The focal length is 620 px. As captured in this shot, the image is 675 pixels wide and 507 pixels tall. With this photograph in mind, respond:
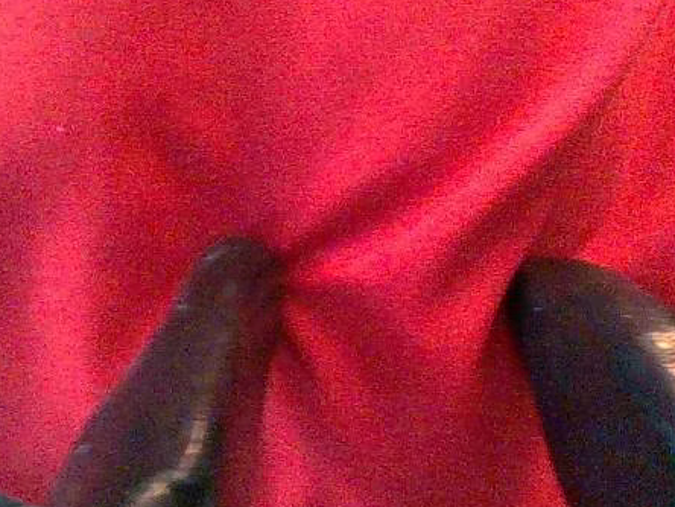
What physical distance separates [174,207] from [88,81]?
0.074 ft

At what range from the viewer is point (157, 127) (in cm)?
8.8

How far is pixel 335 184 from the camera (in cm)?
8.8

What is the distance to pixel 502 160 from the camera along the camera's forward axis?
0.269ft

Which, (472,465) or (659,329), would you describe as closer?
(659,329)

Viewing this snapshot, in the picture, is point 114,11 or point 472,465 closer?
point 114,11

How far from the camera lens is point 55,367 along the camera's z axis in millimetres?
102

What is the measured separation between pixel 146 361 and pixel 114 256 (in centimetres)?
3.4

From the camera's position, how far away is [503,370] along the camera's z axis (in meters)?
0.10

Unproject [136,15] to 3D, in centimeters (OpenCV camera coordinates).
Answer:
(-2.7, -3.2, 8.1)

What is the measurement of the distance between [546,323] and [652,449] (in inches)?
0.94

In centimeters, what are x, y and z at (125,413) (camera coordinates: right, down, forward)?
(-2.2, 1.6, 6.1)

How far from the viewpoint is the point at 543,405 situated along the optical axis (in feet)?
0.28

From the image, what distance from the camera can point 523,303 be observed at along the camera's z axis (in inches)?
3.54

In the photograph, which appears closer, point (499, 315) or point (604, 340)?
point (604, 340)

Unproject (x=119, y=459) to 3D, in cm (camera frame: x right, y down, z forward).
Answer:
(-2.1, 1.9, 5.7)

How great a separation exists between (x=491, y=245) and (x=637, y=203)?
0.085 feet

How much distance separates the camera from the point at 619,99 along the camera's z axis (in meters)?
0.09

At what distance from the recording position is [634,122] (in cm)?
8.9

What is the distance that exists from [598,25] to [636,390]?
0.151ft
